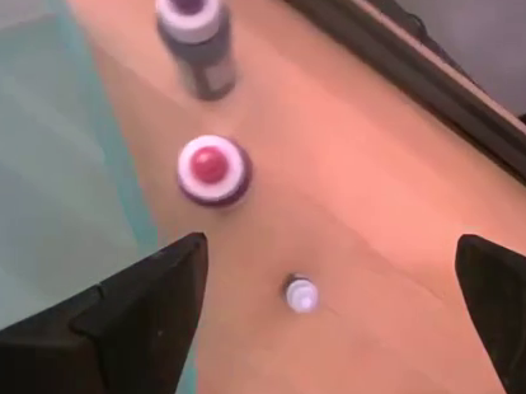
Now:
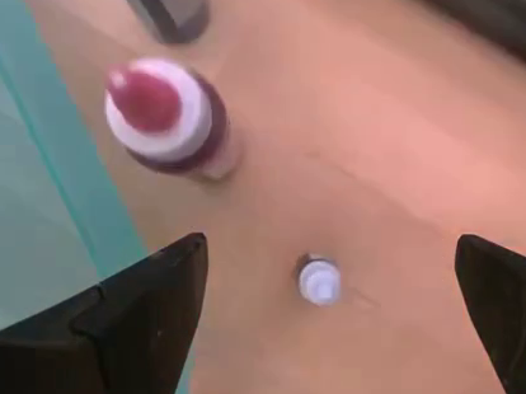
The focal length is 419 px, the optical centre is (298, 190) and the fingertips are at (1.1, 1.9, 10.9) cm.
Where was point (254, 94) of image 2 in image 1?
[265, 145]
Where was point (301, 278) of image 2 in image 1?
[288, 292]
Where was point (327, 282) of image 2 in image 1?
[308, 295]
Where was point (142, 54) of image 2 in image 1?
[184, 107]
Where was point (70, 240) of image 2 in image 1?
[122, 256]
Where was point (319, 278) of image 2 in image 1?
[302, 293]
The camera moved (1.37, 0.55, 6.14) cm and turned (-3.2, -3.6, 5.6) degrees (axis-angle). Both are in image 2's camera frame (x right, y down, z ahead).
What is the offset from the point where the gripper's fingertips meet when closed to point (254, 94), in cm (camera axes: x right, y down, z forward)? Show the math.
Same point in image 1: (265, 145)
Lens distortion: small
With the camera's turn undone = (265, 145) rotated by (3.2, 3.6, -5.6) degrees = (286, 124)
Disparity in x = 286 - 254 = 32 px
Pixels from centre = 286 - 298 = -12 px
Depth = (focal length × move right - pixels from centre × move ahead) / disparity = (419 × 1.37 - (-12) × 6.14) / 32 = (574.03 - (-73.68)) / 32 = 647.71 / 32 = 20.2 cm
Right of the camera = (x - centre x) × depth / focal length = (254 - 298) × 20.2 / 419 = -2.1 cm
Down from the camera = (y - centre y) × depth / focal length = (94 - 190) × 20.2 / 419 = -4.6 cm
Offset = (right, down, depth) - fingertips = (-2.1, -4.6, 20.2) - (1.1, 1.9, 10.9) = (-3.2, -6.5, 9.3) cm
Is that point where the fingertips would close? no
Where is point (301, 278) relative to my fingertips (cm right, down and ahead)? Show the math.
Same point in image 1: (288, 292)
Lens distortion: small
With the camera's turn undone = (288, 292) rotated by (3.2, 3.6, -5.6) degrees = (323, 267)
Disparity in x = 323 - 301 = 22 px
Pixels from centre = 323 - 298 = 25 px
Depth = (focal length × move right - pixels from centre × move ahead) / disparity = (419 × 1.37 - 25 × 6.14) / 22 = (574.03 - 153.5) / 22 = 420.53 / 22 = 19.1 cm
Right of the camera = (x - centre x) × depth / focal length = (301 - 298) × 19.1 / 419 = 0.1 cm
Down from the camera = (y - centre y) × depth / focal length = (278 - 190) × 19.1 / 419 = 4.0 cm
Offset = (right, down, depth) - fingertips = (0.1, 4.0, 19.1) - (1.1, 1.9, 10.9) = (-1.0, 2.1, 8.2) cm
Is that point where the fingertips would close? no
